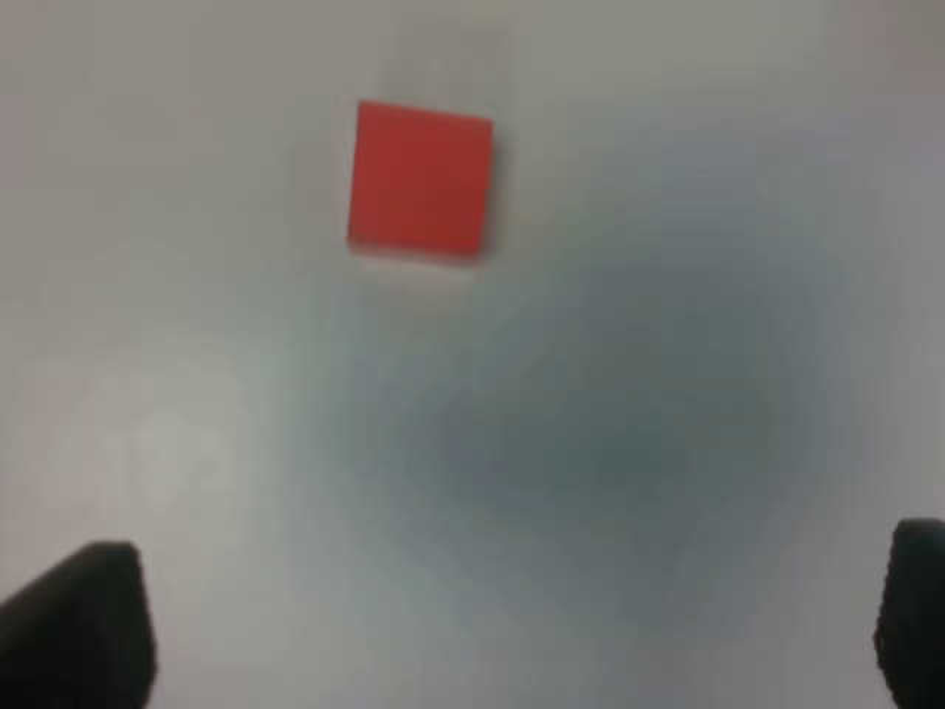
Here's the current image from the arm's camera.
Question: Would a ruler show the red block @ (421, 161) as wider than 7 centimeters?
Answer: No.

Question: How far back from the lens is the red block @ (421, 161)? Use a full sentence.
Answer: The z-distance from the camera to the red block @ (421, 161) is 26.6 centimeters.

